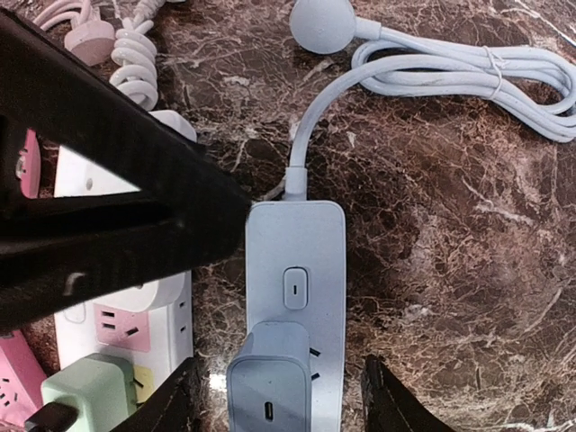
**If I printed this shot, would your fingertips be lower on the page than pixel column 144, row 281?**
Yes.

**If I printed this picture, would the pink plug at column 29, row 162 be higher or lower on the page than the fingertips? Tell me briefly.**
In the picture, the pink plug at column 29, row 162 appears higher than the fingertips.

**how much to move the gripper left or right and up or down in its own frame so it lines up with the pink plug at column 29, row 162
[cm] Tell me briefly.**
Move the gripper 15.2 cm left and 5.6 cm up.

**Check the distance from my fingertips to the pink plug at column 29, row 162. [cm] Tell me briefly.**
It's 18.0 cm.

